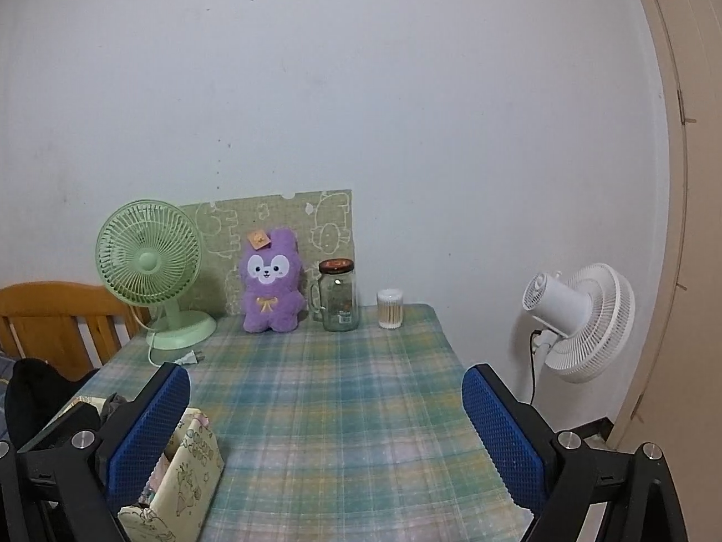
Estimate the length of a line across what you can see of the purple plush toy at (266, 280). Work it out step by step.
Actual size ≈ 12.4 cm
Edges: (243, 283), (299, 278)
Size in the image = √((299 − 243)² + (283 − 278)²) = 56 px
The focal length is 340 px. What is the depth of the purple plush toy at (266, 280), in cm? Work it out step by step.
Depth = focal length × actual size ÷ size in the image = 340 × 12.4 ÷ 56 = 75.3 cm
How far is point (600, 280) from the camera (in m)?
0.596
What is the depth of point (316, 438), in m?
0.418
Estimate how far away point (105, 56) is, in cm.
63.7
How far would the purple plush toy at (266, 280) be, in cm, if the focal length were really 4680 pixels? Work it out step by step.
Depth = focal length × actual size ÷ size in the image = 4680 × 12.4 ÷ 56 = 1036.3 cm
